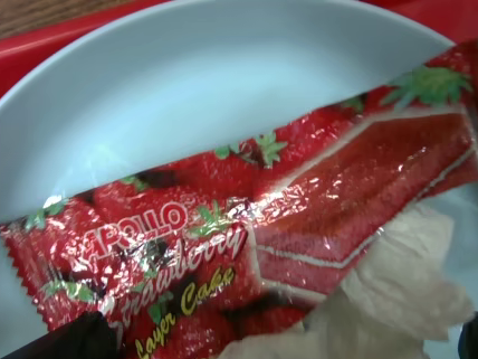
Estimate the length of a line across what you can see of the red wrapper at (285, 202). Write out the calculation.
Physical size: about 4.5 cm
Endpoints: (260, 136), (323, 297)
Apparent size = sqrt((323 - 260)^2 + (297 - 136)^2) = 173 px
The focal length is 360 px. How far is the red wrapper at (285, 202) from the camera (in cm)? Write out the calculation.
Depth = focal length * physical size / apparent size = 360 * 4.5 / 173 = 9.4 cm
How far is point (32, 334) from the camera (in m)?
0.105
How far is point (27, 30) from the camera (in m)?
0.103
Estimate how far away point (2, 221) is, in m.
0.096
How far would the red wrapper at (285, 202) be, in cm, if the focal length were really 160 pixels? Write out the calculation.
Depth = focal length * physical size / apparent size = 160 * 4.5 / 173 = 4.2 cm
